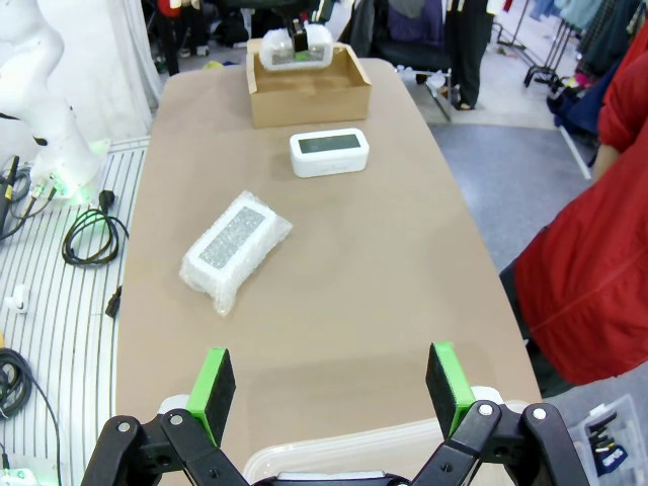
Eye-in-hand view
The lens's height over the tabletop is 0.48 meters.
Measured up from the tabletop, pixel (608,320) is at 0.05 meters.
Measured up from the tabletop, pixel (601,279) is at 0.08 meters.
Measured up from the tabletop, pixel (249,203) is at 0.05 meters.
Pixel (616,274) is 0.11 meters above the tabletop.
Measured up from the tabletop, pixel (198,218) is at 0.00 meters.
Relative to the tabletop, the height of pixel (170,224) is 0.00 meters.
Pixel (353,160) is 0.03 meters above the tabletop.
